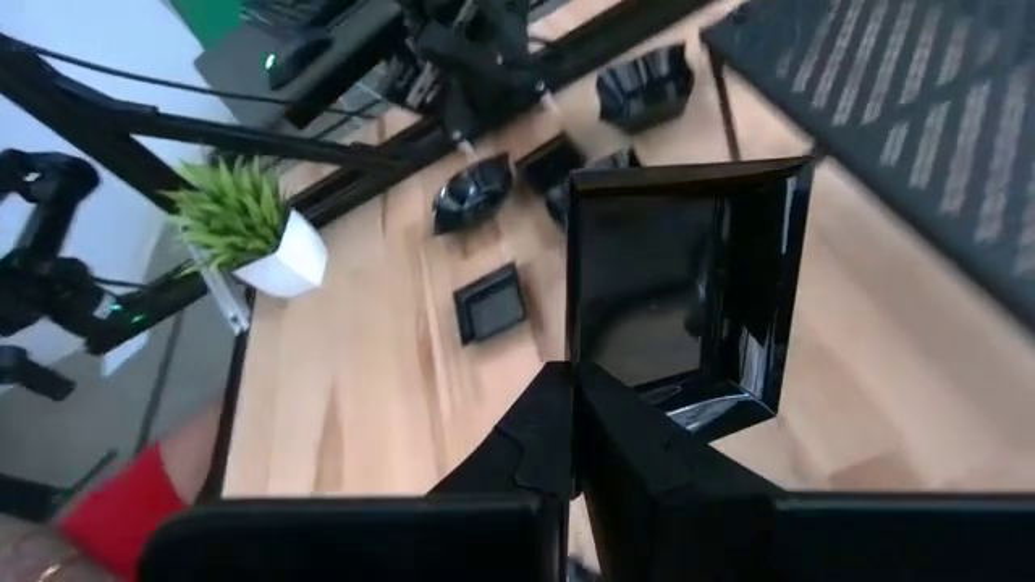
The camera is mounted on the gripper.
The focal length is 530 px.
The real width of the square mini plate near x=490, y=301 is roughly 6 centimeters.
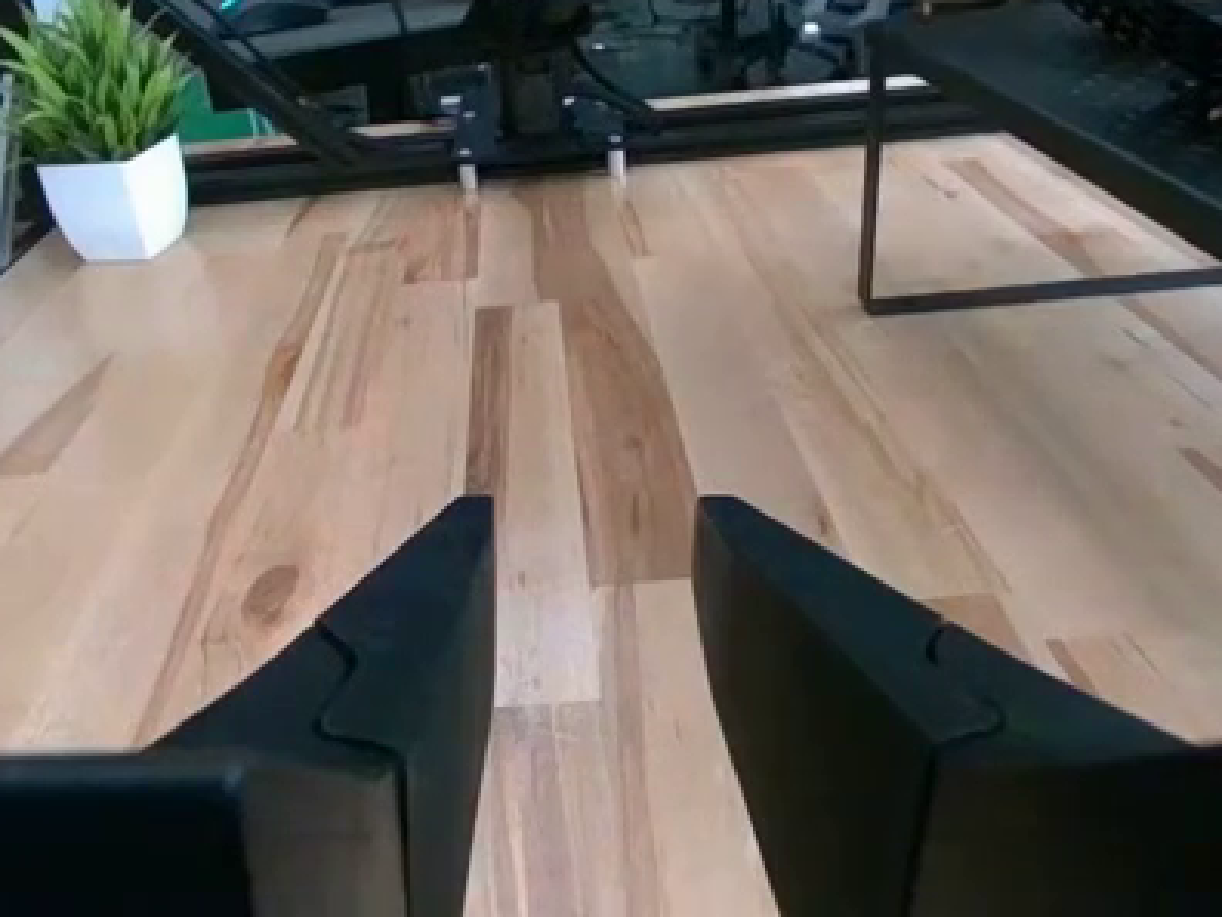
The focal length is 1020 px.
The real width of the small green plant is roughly 9 centimeters.
